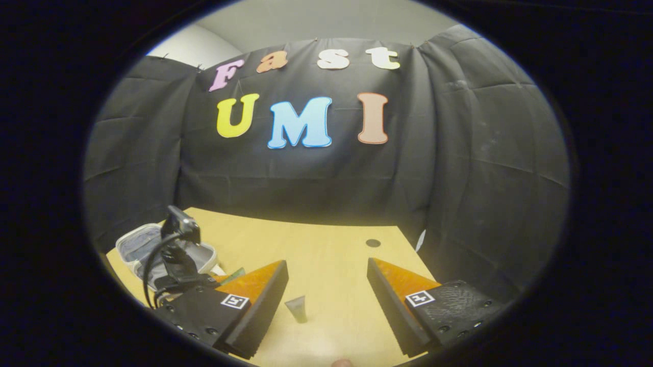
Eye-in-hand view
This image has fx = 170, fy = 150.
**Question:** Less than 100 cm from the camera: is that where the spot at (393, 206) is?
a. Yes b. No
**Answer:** a

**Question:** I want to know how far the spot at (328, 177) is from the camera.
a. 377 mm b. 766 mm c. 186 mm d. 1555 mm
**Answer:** b

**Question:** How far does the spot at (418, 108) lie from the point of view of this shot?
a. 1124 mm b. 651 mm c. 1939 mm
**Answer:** b

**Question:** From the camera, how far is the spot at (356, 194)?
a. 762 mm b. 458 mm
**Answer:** a

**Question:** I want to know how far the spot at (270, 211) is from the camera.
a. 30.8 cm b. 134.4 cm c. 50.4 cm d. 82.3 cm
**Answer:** d

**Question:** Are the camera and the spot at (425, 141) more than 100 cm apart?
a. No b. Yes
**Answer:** a

